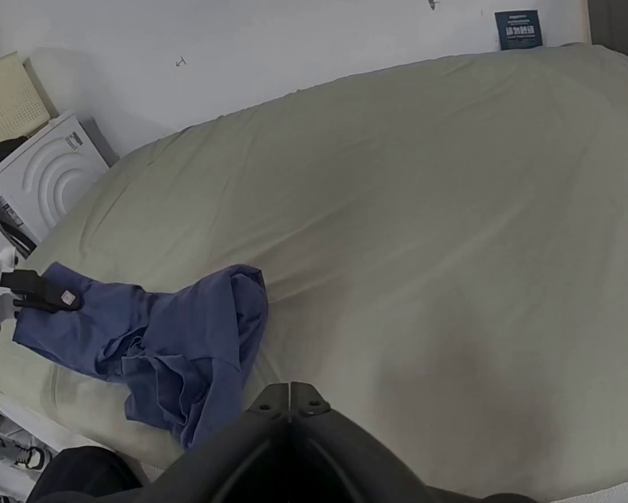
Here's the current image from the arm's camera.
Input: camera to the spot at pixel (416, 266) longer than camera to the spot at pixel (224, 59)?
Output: No.
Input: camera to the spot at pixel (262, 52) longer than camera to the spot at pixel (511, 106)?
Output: Yes.
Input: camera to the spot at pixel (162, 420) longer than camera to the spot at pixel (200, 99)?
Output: No.
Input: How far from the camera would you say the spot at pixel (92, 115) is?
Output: About 1312 mm.
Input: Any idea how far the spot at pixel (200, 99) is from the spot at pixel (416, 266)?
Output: About 1246 mm.
